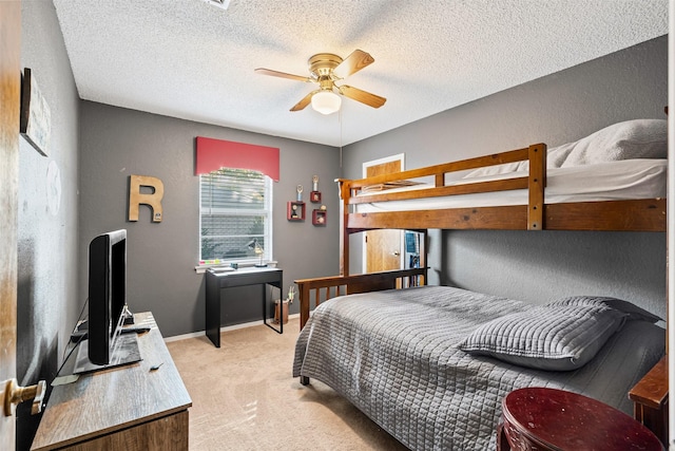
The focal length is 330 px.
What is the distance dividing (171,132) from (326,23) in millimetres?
2293

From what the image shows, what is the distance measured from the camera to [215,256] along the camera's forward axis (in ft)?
12.5

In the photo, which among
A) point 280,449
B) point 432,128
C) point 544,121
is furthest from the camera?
point 432,128

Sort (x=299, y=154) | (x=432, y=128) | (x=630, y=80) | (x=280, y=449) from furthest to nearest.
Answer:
(x=299, y=154) → (x=432, y=128) → (x=630, y=80) → (x=280, y=449)

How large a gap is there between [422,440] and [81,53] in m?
3.08

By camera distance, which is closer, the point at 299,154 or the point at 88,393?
the point at 88,393

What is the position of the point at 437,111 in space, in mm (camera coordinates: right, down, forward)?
(1000, -1143, 3354)

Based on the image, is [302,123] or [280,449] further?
[302,123]

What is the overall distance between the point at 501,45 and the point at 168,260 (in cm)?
344

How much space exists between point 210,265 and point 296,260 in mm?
1083

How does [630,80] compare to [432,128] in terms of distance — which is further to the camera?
[432,128]

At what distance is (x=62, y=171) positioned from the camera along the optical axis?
2.00 meters

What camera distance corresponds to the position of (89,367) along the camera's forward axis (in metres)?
1.38

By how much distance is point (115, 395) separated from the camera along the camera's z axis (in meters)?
1.20

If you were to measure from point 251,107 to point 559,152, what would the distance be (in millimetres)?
2556

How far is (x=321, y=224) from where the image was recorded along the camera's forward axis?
4512 mm

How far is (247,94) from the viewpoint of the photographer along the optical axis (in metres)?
2.87

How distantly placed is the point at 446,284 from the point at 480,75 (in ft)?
6.32

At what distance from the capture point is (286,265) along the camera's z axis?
423cm

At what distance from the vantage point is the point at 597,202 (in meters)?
1.46

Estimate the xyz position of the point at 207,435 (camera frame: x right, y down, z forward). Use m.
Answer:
(-0.75, 1.20, 1.92)

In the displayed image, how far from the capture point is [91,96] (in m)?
2.95

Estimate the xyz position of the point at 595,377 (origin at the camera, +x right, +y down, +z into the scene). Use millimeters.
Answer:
(1019, 600, 1320)
